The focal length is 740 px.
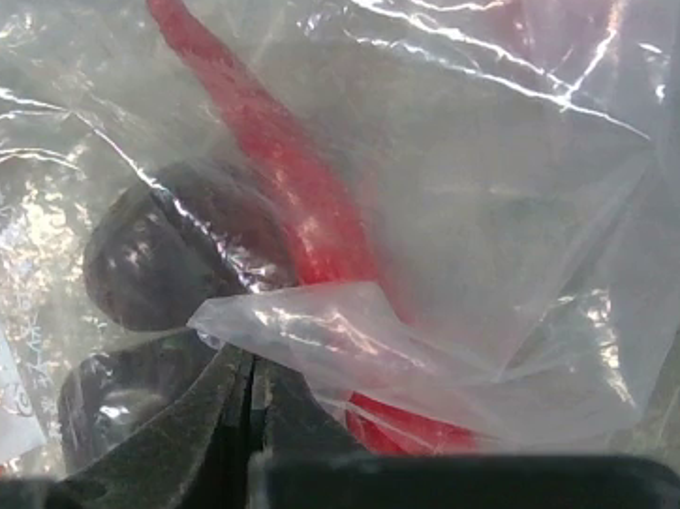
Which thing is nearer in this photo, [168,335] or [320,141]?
[168,335]

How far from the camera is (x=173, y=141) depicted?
0.708 ft

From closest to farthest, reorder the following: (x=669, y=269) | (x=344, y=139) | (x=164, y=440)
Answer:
(x=164, y=440) → (x=669, y=269) → (x=344, y=139)

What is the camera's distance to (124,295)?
0.192m

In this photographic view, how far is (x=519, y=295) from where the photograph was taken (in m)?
0.198

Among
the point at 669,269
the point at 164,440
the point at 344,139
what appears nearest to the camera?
the point at 164,440

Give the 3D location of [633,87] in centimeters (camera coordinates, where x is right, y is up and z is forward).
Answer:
(7.4, 4.2, 19.3)

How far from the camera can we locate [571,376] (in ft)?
0.632

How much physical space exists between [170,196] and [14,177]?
0.042m

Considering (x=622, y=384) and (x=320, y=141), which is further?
(x=320, y=141)

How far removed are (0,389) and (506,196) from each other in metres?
0.139

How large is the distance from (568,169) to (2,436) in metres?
0.158

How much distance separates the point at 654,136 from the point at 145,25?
0.501ft

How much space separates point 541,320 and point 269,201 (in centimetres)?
7.9

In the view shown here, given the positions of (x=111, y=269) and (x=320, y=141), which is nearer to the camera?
(x=111, y=269)

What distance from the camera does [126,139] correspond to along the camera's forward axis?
0.213 metres

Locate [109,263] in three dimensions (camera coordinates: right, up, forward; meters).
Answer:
(-0.061, -0.002, 0.192)

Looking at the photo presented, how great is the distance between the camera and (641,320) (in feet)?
0.622

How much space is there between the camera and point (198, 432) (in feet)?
0.298

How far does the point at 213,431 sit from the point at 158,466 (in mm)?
13

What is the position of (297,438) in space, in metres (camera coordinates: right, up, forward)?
(-0.005, -0.023, 0.091)

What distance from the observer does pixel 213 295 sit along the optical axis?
0.632 ft

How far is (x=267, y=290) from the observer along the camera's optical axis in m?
0.192
